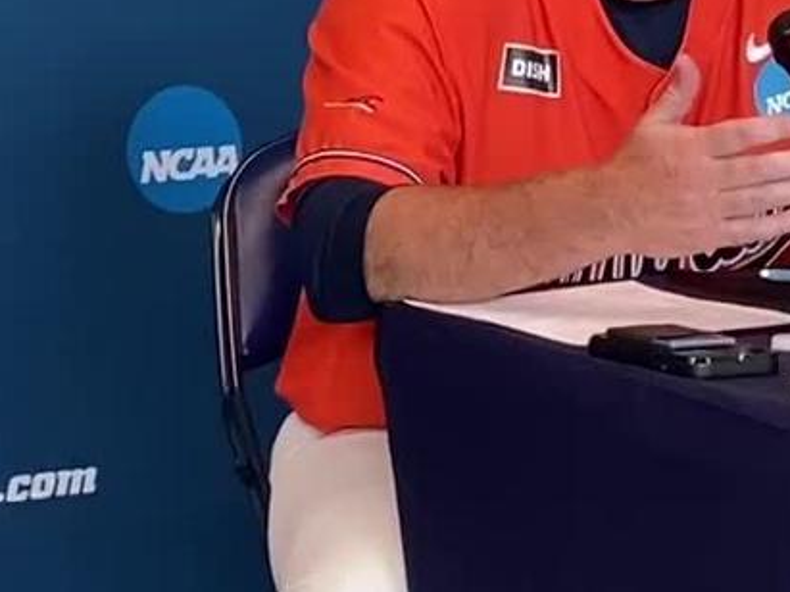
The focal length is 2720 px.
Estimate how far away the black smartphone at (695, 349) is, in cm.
163.9
